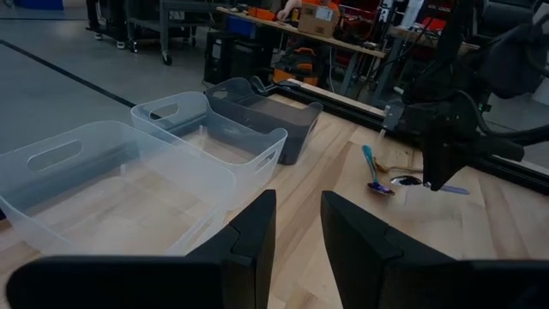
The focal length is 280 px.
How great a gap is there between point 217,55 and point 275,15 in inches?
29.95

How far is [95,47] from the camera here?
3393 mm

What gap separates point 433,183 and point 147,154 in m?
0.432

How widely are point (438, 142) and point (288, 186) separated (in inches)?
9.23

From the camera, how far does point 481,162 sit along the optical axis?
2.065 feet

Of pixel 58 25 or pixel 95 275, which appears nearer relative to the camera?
pixel 95 275

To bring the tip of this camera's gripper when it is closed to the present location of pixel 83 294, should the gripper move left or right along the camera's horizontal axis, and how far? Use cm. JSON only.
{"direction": "left", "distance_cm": 3.5}

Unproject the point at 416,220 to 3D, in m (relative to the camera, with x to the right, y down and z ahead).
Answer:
(0.217, 0.097, 0.428)

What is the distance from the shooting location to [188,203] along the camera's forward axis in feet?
1.171

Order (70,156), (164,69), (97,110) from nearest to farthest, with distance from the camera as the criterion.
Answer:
(70,156) → (97,110) → (164,69)

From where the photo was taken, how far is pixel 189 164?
35.1 cm

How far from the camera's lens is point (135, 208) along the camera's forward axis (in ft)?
1.087

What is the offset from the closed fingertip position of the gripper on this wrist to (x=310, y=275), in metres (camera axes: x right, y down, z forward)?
(0.028, 0.111, 0.195)

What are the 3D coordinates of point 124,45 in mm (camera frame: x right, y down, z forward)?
(-1979, -1452, 3596)

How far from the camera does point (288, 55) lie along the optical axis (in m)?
2.763

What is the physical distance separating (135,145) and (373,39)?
9.337 ft

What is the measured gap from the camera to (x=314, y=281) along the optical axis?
0.299m

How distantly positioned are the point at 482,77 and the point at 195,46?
4580mm

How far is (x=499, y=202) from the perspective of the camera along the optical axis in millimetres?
523

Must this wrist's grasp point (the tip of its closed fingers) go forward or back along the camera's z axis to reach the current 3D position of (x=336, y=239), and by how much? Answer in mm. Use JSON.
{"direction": "back", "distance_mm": 24}

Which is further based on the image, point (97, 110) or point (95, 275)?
point (97, 110)

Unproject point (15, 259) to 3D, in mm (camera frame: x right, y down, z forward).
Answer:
(-238, 94, 252)

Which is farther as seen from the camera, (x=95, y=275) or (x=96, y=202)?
(x=96, y=202)

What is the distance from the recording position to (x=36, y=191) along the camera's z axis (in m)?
0.305

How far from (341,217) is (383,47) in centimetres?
285.0

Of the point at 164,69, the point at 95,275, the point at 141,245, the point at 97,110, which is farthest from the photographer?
the point at 164,69

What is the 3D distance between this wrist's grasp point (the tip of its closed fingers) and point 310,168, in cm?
38.4
